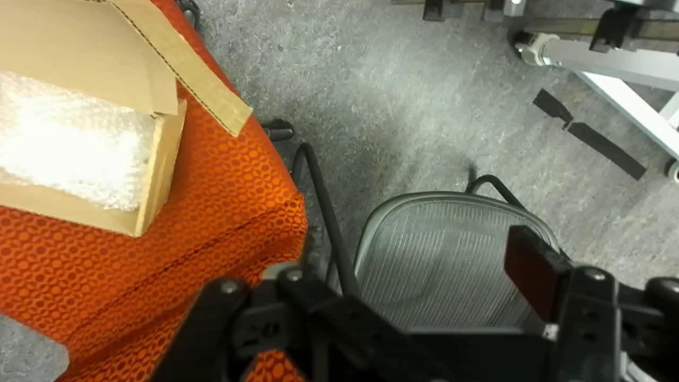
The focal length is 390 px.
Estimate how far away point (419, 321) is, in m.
0.87
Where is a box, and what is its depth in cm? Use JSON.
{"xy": [163, 170], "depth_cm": 49.6}
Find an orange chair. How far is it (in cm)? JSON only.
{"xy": [228, 183], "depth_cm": 58.6}
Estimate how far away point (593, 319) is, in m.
0.09
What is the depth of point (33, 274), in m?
0.58
